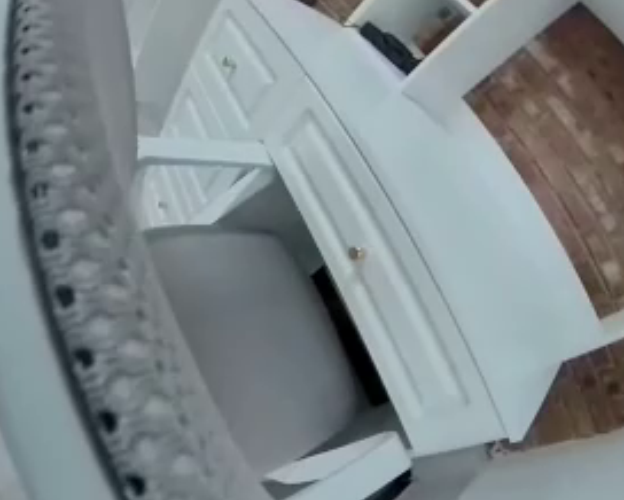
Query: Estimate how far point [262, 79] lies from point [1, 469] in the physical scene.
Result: about 40 inches
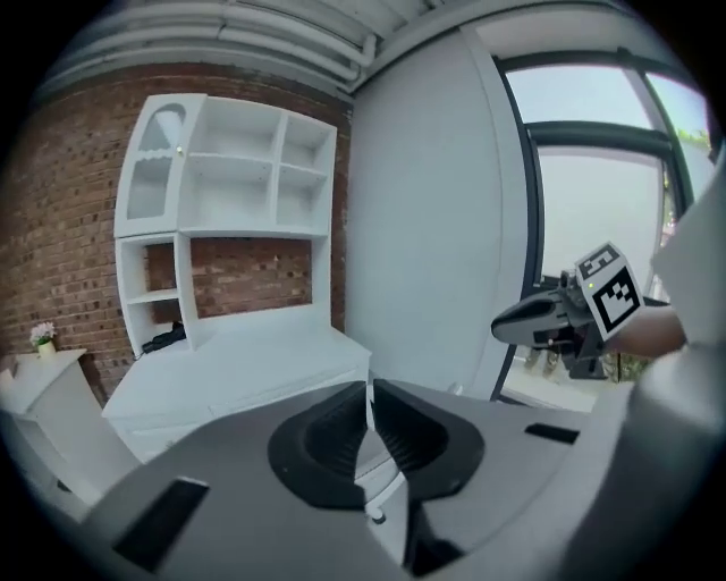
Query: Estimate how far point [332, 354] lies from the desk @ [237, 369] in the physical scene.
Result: about 15 inches
